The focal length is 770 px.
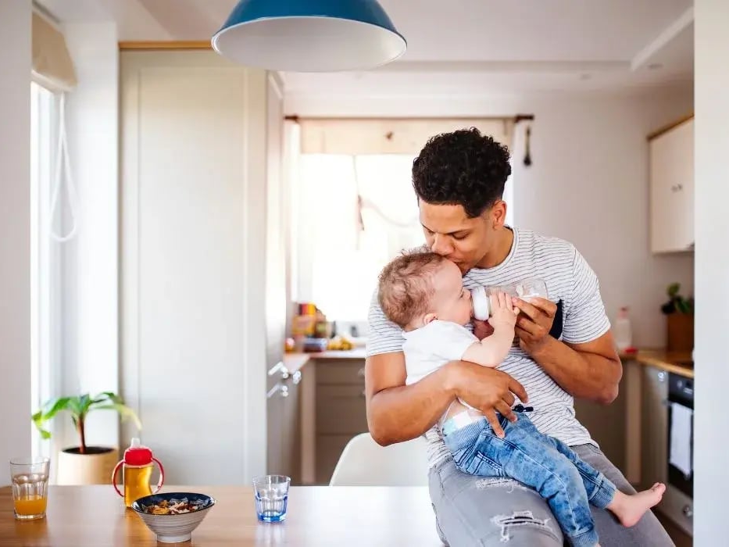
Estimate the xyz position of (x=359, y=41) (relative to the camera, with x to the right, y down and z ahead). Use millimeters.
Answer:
(-10, -514, 1710)

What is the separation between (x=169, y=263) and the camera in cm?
333

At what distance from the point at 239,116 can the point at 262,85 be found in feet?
0.54

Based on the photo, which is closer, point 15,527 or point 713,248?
point 15,527

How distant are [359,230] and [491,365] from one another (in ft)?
13.0

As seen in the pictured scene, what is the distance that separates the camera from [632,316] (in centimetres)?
505

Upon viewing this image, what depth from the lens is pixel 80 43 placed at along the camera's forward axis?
3.25 m

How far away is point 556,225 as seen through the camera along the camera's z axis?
5.12 metres

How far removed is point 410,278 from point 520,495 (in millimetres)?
477

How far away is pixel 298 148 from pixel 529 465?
4046mm

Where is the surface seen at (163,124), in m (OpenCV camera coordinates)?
(-0.86, -0.64, 3.32)

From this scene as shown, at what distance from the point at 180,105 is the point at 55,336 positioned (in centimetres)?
111

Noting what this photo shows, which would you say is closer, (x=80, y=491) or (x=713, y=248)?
(x=80, y=491)

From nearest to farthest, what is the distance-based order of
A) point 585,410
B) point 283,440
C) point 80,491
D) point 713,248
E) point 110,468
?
point 80,491 → point 713,248 → point 110,468 → point 283,440 → point 585,410

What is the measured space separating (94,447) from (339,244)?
101 inches

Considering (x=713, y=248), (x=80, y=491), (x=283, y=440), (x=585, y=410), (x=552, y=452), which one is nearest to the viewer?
(x=552, y=452)

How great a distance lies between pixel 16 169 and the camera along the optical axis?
2.10 metres

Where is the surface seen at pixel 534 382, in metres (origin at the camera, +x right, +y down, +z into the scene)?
(0.36, 0.23, 1.62)

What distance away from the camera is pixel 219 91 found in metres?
3.32

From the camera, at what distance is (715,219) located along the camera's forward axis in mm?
2253

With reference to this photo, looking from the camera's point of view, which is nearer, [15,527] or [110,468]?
[15,527]

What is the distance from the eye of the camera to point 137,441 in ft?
5.64

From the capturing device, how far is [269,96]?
11.1ft
